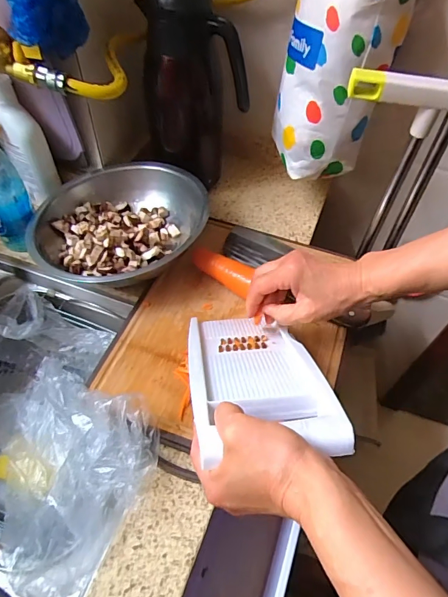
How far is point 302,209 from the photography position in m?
0.73

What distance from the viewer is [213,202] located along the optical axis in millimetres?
729

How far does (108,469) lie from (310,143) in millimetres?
518

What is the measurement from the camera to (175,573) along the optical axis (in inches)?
15.58

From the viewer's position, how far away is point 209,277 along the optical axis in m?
0.60

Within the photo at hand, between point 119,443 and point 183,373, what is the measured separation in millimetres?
117

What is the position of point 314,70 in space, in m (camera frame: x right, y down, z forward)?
(0.121, -0.303, 0.546)

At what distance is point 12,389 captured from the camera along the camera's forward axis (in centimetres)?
61.8

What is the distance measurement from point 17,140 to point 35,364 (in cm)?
33.5

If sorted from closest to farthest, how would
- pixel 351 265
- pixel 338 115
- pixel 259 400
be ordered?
pixel 259 400, pixel 351 265, pixel 338 115

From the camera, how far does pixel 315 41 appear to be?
0.53 metres

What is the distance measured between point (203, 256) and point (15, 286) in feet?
1.00

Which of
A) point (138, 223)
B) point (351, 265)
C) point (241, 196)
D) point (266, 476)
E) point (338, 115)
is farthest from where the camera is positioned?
point (241, 196)

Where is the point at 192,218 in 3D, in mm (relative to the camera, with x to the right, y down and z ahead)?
(-50, -126, 650)

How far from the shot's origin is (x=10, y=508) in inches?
19.00

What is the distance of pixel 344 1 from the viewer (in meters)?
0.49

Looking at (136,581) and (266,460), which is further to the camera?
(136,581)

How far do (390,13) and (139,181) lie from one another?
16.28 inches

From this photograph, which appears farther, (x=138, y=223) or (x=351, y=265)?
(x=138, y=223)

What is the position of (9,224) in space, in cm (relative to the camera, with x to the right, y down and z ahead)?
(-31.1, -10.6, 60.4)

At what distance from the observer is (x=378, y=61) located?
542mm

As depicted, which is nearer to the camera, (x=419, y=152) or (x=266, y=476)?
(x=266, y=476)

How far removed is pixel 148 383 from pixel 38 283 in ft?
0.91
